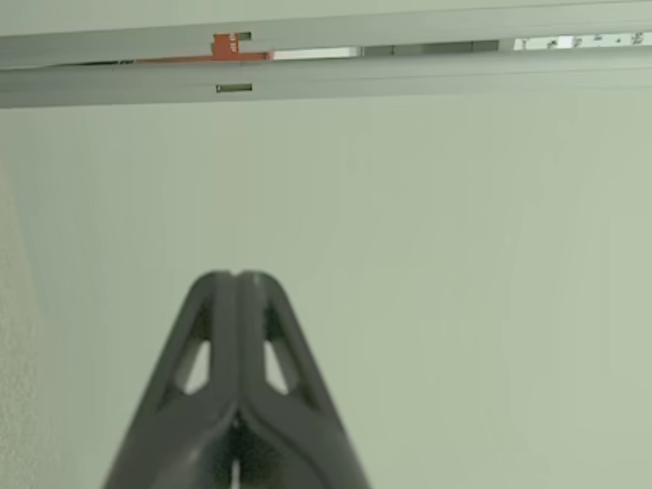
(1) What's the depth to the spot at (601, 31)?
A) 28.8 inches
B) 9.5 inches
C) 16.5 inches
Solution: A)
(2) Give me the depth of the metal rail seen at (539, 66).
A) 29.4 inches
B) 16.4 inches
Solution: A)
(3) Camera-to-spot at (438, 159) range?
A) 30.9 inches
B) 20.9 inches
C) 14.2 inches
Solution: A)
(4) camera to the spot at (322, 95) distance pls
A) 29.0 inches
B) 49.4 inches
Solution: A)
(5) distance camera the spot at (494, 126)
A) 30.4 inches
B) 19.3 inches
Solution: A)
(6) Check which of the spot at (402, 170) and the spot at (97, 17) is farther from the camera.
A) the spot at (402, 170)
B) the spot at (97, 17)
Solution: A)
